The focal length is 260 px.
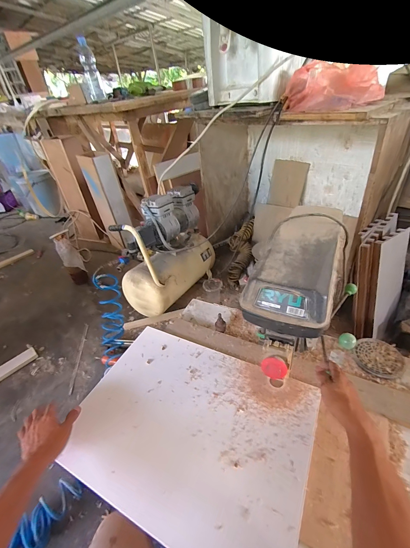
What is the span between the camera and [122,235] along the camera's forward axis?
60.86 inches

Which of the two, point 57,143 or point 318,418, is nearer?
point 318,418

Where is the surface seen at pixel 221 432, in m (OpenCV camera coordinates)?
(0.036, 0.344, 0.559)

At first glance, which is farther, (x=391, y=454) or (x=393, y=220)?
(x=393, y=220)

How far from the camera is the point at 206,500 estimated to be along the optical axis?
1.560ft

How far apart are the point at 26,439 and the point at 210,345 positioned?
46.6cm

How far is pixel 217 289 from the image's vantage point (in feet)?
3.936

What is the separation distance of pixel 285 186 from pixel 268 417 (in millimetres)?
1065

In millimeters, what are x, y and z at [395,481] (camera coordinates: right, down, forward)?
(236, 256, 317)

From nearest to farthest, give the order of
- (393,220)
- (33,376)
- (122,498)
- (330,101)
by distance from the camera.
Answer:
(122,498), (330,101), (393,220), (33,376)

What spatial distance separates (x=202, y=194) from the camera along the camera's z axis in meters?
1.334

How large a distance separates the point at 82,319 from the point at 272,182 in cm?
117.7

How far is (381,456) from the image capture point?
344 millimetres

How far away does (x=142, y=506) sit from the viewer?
19.05 inches

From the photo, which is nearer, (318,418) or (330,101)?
(318,418)

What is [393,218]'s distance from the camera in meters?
0.891

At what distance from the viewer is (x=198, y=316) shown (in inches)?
35.20

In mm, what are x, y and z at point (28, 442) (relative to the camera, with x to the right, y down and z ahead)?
(-355, 338, 515)

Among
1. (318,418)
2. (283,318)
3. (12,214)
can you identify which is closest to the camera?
(283,318)

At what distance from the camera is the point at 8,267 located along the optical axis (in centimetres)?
166.6

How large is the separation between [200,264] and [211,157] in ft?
1.738

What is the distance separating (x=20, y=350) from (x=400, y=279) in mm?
1527

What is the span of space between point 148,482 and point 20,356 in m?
0.881
